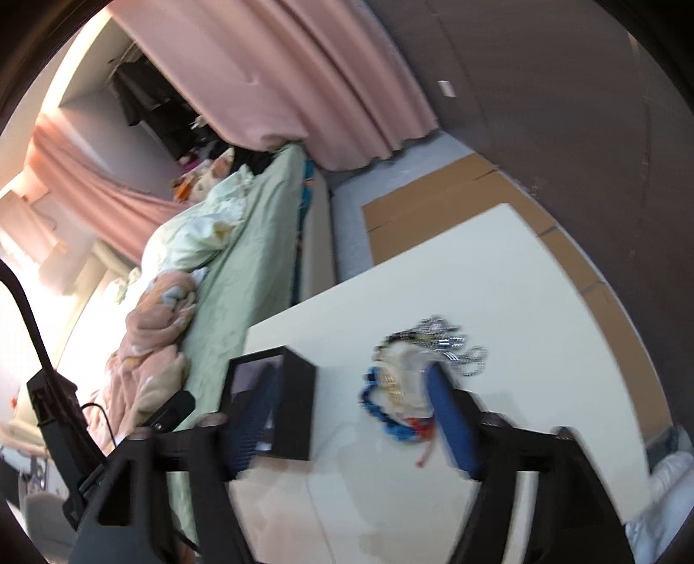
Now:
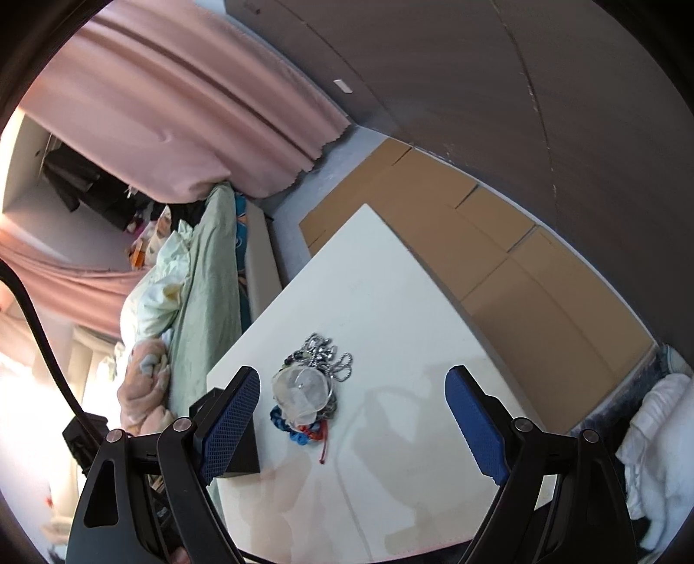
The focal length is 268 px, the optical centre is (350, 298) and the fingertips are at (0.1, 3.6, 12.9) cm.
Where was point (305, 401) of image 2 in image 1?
[424, 390]
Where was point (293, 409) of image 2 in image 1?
[412, 397]
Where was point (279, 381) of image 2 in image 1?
[387, 359]
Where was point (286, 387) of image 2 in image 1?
[401, 368]
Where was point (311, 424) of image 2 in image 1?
[424, 418]
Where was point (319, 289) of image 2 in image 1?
[442, 271]
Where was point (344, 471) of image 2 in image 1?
[443, 480]
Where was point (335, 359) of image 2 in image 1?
[463, 350]
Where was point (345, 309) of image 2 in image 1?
[477, 300]
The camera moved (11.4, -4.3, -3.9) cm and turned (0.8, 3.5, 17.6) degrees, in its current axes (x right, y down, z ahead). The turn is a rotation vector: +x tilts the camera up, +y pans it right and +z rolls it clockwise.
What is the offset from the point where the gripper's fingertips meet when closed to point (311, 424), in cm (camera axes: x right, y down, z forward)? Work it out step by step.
Match in image 1: (424, 418)
Lens distortion: too large to triangulate
Estimated depth: about 24.5 cm
Right of the camera: about -3.9 cm
Down from the camera: about 12.6 cm
From the fingertips = (right, down, depth) - fingertips = (-3.9, 12.6, 24.5) - (0.1, 3.6, 12.9) = (-4.0, 9.0, 11.6) cm
Between the fingers? no
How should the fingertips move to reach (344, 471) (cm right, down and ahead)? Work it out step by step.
Match in image 1: (443, 480)
Lens distortion: too large to triangulate
Estimated depth: about 21.3 cm
Right of the camera: about -0.6 cm
Down from the camera: about 16.2 cm
From the fingertips = (right, down, depth) - fingertips = (-0.6, 16.2, 21.3) - (0.1, 3.6, 12.9) = (-0.7, 12.6, 8.4) cm
Between the fingers? no
